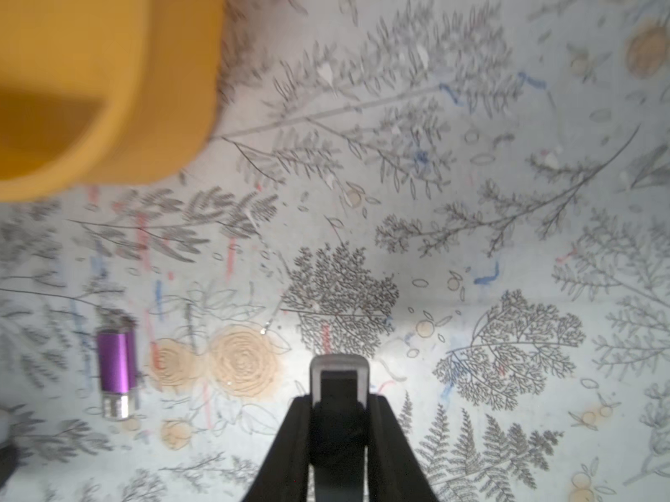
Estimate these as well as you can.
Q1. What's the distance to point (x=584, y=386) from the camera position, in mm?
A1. around 143 millimetres

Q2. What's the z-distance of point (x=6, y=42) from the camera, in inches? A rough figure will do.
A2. around 6 inches

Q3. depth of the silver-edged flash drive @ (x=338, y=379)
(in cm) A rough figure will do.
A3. around 8 centimetres

